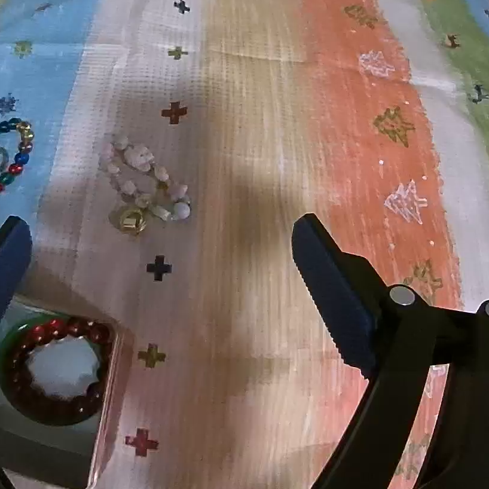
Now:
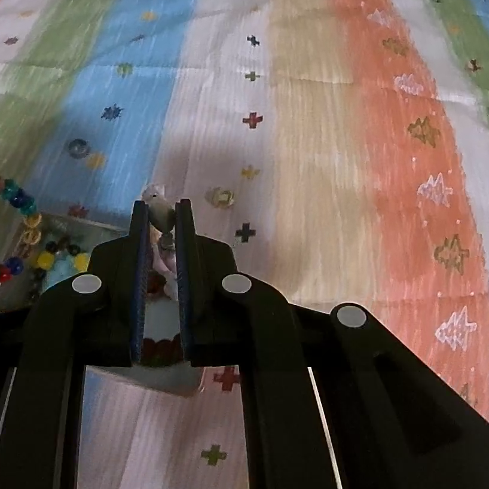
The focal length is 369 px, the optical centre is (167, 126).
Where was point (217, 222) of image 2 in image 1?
[124, 253]
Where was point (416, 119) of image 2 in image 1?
[385, 109]
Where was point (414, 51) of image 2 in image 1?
[383, 22]
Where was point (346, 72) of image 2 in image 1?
[298, 47]
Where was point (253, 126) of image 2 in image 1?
[174, 120]
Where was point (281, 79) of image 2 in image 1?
[215, 56]
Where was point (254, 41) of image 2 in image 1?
[183, 7]
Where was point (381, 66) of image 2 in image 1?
[343, 39]
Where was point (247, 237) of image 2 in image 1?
[161, 274]
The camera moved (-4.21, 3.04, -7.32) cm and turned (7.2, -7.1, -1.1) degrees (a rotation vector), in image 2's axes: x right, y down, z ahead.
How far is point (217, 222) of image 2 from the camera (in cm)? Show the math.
Match in image 1: (124, 253)
Lens distortion: too large to triangulate
Depth by eye ~ 28.8 cm
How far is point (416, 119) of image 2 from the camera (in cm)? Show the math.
Match in image 1: (385, 109)
Lens distortion: too large to triangulate
Depth by eye ~ 32.8 cm
